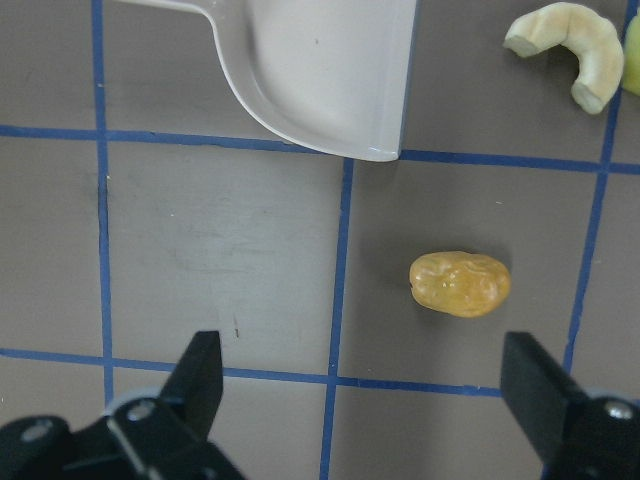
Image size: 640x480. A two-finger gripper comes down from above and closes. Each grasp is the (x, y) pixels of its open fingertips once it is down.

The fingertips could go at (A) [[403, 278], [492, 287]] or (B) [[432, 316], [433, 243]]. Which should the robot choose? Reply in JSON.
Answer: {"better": "B", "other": "finger_hits_object"}

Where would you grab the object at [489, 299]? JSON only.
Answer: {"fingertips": [[449, 321], [462, 241]]}

